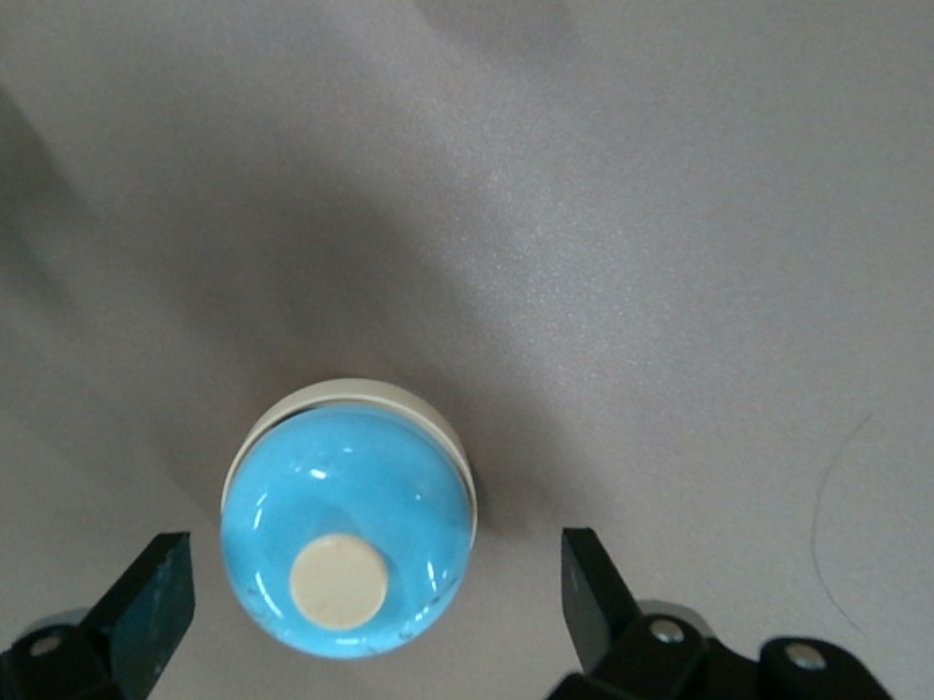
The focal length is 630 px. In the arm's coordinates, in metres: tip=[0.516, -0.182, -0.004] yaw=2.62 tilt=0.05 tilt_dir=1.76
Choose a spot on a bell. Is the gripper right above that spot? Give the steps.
Bell: at (348, 518)
Spot straight below the gripper: (376, 541)
Gap right in the picture ≈ -0.005 m
Gap up in the picture ≈ 0.024 m
Picture right, in the arm's axes = (cos(yaw), sin(yaw)) = (cos(2.62), sin(2.62)) = (-0.867, 0.498)
Picture up, in the arm's axes = (-sin(yaw), cos(yaw)) = (-0.498, -0.867)
Move = gap right × picture right + gap up × picture up = -0.005 × (-0.867, 0.498) + 0.024 × (-0.498, -0.867) = (-0.008, -0.023) m
Target = tip + move = (0.516, -0.182) + (-0.008, -0.023) = (0.508, -0.205) m
Distance to move = √((-0.008)² + (-0.023)²) = 0.024 m
Lined up (within 0.02 m)? 0.024 ≥ 0.02, so no
